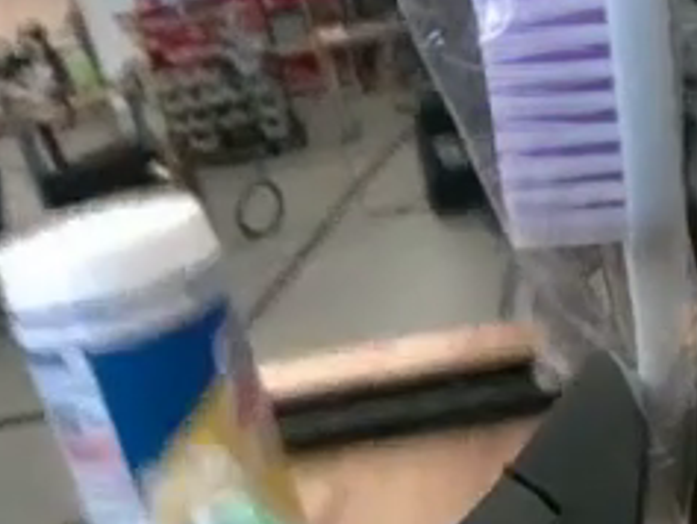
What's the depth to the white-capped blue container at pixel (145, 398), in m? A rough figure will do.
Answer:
0.57 m
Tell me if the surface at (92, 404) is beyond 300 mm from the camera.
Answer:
yes
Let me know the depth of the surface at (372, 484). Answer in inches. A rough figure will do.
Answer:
28 in
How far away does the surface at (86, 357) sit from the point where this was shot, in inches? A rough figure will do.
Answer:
22 in
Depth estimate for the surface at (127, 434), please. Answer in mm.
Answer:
575 mm
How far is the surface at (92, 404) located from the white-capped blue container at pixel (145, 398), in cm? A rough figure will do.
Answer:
3 cm
